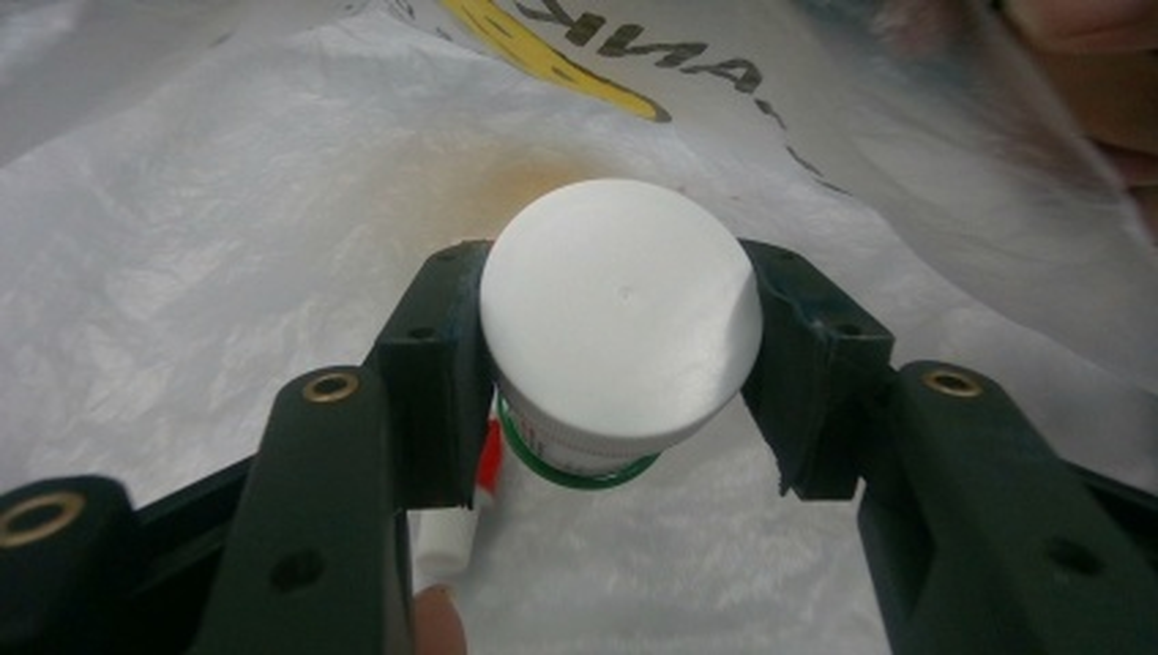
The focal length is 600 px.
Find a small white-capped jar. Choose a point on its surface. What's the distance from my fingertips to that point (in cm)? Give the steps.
Where the fingertips would meet: at (605, 302), depth ≈ 10.8 cm
Small white-capped jar: at (621, 328), depth ≈ 7.6 cm
Ahead = object depth - fingertip depth = 7.6 - 10.8 = -3.2 cm
Right of the fingertips ≈ 0.1 cm
Down from the fingertips ≈ 0.5 cm
Total distance = sqrt(ahead^2 + right^2 + down^2) = sqrt((-3.2)^2 + 0.1^2 + 0.5^2) = 3.2 cm
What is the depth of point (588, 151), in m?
0.293
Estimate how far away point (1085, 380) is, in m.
0.223
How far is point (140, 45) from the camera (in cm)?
30.6
